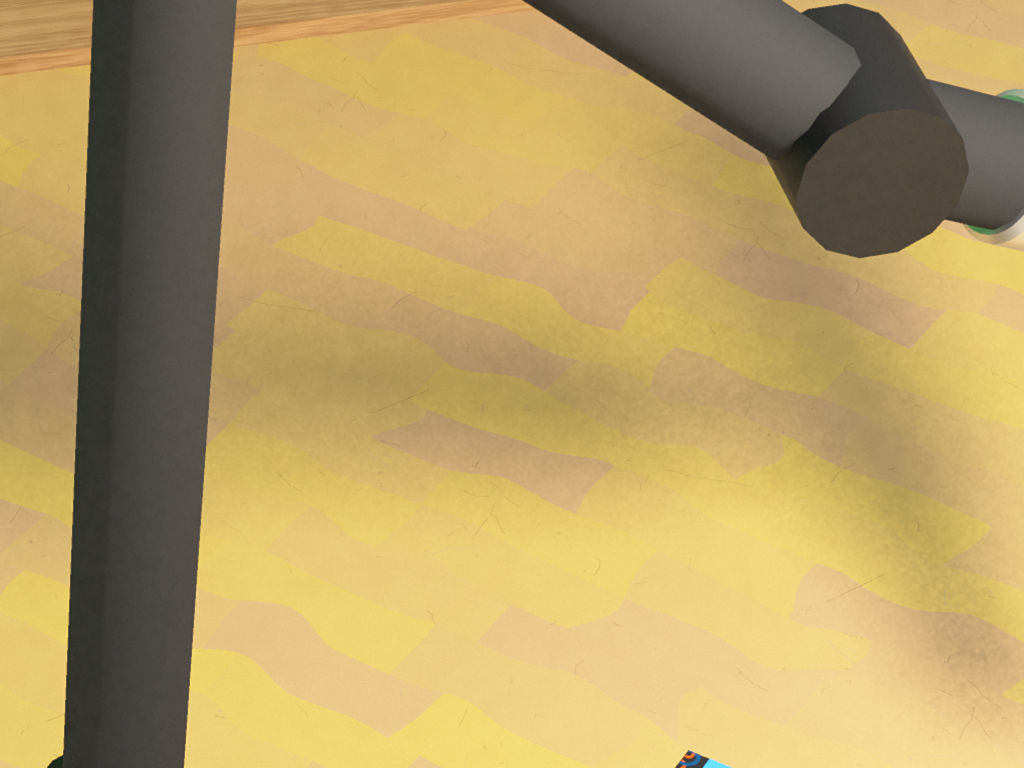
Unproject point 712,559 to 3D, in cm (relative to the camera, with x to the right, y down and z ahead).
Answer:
(10.2, 8.9, 177.8)

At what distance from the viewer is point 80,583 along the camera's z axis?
1.344 m

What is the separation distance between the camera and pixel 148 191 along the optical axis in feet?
4.008

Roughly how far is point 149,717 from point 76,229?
26.35 inches

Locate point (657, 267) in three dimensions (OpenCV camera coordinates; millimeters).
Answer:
(82, -66, 1969)

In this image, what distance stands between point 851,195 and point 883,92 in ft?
0.128

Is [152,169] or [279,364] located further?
[279,364]

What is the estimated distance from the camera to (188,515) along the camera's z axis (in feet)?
4.344

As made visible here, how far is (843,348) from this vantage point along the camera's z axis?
6.272ft

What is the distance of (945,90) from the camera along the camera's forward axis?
1282 millimetres

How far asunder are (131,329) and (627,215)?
2.560ft

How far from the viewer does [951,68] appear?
212.4 cm

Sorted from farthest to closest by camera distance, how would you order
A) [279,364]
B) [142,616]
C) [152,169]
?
[279,364], [142,616], [152,169]

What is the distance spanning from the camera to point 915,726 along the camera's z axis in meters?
1.684

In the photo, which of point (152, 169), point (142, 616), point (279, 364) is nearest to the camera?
point (152, 169)

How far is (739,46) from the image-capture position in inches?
48.08

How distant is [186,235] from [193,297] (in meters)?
0.030

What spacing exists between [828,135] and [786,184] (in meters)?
0.033

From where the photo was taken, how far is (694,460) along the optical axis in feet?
6.032

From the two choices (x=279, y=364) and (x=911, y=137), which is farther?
(x=279, y=364)

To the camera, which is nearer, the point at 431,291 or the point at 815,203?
the point at 815,203

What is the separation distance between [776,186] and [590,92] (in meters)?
0.144

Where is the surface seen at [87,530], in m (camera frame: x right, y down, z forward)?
(-0.161, 0.055, 1.324)
